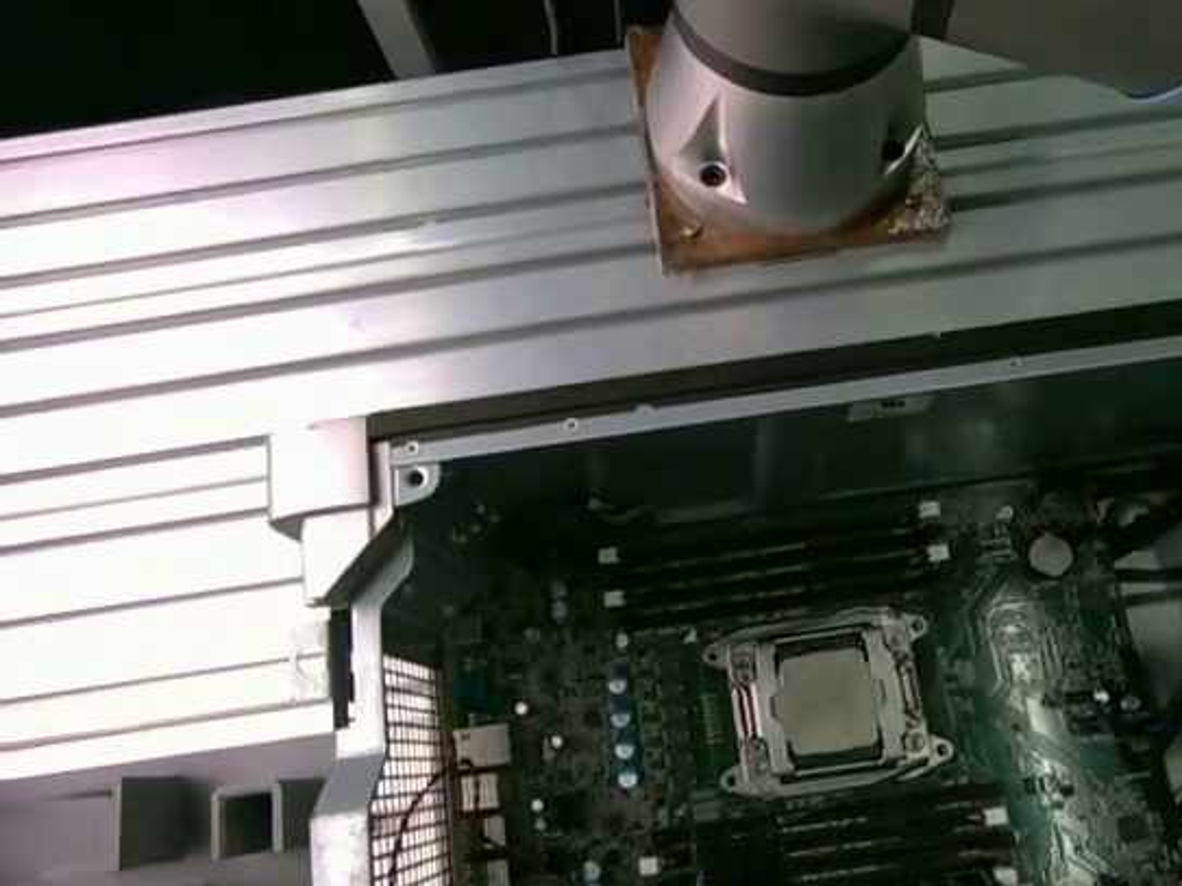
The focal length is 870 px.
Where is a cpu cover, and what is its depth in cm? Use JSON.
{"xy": [752, 693], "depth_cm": 38.7}
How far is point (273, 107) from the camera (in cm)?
50.6
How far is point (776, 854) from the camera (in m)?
0.37
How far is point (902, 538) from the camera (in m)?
0.40
